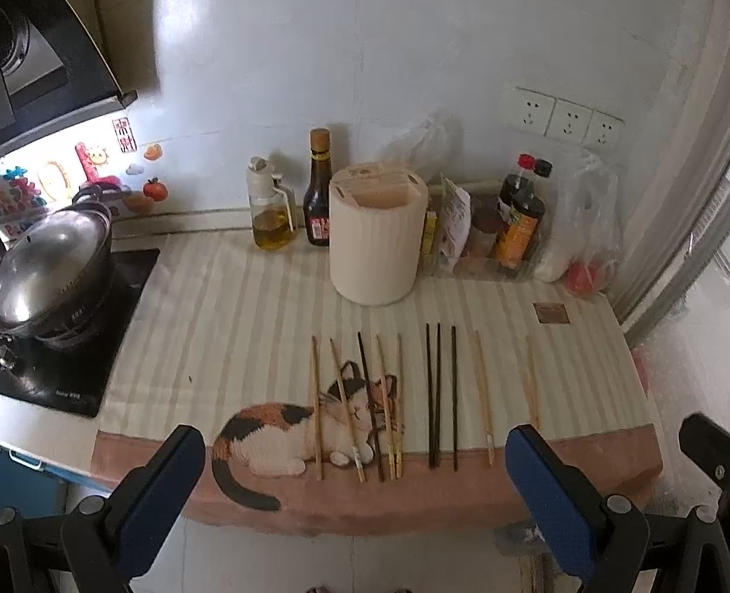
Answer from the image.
### how much further is the point at 198,274 than the point at 335,513 from the cam
21.1 cm.

### Which one's nearer, the point at 147,552 or the point at 392,181?
The point at 147,552.

### What is the distance between the point at 463,155 and the point at 198,274, measured point to point?
52.0 cm.

### What distance is the point at 463,155 from the camera at?
57.5 cm.

### need distance the point at 461,109 to the point at 335,513
61.7 cm.

### Using depth, how far is the point at 392,181 from the point at 147,552?
47.2 cm.

